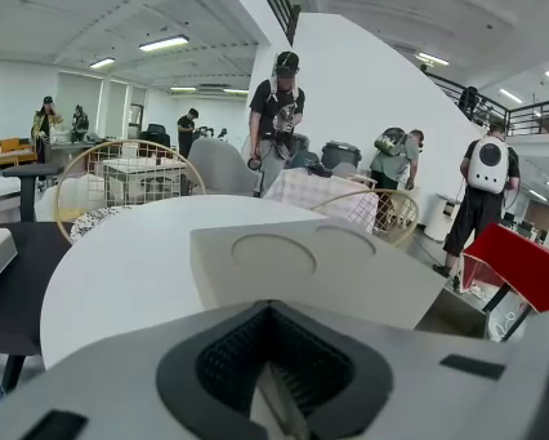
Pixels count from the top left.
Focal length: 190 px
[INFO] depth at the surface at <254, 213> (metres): 0.40
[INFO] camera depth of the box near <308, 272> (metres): 0.16
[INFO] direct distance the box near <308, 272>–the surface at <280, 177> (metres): 1.10
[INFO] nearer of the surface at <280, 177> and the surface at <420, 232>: surface at <280, 177>
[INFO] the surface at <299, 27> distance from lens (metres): 2.80
